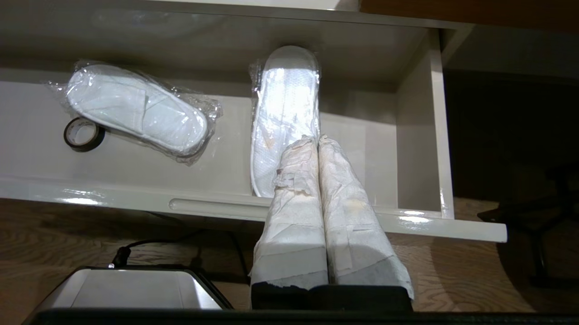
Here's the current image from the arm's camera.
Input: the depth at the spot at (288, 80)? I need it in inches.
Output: 17.2in
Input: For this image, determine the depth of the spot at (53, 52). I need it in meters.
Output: 0.541m
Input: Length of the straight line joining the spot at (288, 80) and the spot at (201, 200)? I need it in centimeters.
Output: 24.8cm
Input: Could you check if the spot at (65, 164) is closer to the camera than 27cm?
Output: No
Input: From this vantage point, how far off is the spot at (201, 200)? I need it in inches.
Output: 10.3in
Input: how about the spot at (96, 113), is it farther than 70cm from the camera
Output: No
